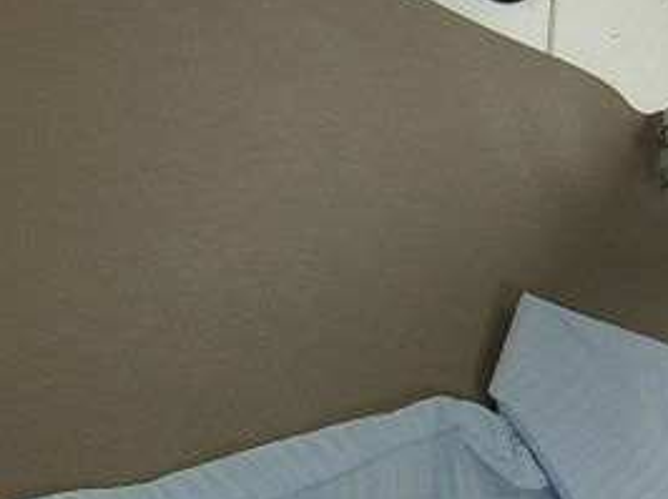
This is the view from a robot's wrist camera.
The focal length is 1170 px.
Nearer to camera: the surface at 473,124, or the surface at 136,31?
surface at 136,31
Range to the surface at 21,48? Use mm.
302
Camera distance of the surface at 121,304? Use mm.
293
